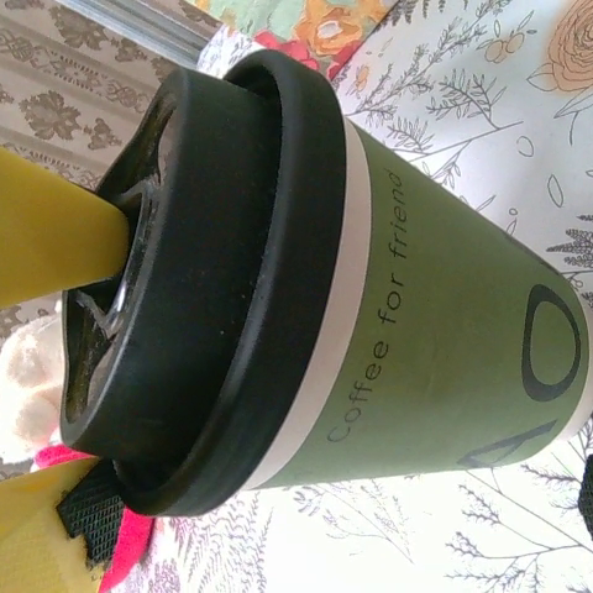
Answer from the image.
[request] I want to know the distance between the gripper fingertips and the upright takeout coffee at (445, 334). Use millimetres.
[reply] 35 mm.
